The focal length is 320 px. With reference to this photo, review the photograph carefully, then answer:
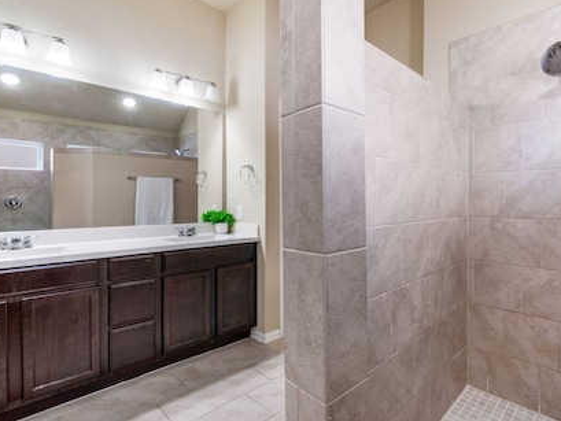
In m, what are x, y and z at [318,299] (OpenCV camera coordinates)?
(0.12, 0.26, 0.92)

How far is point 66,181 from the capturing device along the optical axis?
8.63 ft

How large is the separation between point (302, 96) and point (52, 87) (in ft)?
7.92

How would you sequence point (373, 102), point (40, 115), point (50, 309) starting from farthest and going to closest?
1. point (40, 115)
2. point (50, 309)
3. point (373, 102)

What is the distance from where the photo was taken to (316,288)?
925mm

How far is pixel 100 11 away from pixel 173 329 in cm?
247

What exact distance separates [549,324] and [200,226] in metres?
2.81

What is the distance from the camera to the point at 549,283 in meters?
1.57

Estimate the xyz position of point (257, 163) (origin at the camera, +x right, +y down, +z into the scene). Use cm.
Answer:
(-16, -42, 295)

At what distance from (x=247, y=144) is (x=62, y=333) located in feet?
6.18

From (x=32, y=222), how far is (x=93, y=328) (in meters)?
0.90

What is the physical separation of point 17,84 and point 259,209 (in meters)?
1.85

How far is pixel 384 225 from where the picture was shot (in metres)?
1.30

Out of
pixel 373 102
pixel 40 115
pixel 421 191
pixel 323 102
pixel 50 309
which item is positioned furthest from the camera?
pixel 40 115

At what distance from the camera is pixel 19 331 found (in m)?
1.96

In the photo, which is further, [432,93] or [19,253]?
[19,253]

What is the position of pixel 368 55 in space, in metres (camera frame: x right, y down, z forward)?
(0.36, -0.62, 1.24)

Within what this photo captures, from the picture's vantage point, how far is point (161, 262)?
8.03ft

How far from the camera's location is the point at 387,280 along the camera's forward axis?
131 centimetres

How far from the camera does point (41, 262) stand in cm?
203

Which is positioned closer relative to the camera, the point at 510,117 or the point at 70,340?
the point at 510,117

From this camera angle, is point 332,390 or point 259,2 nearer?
point 332,390

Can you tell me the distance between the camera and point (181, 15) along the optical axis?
307cm
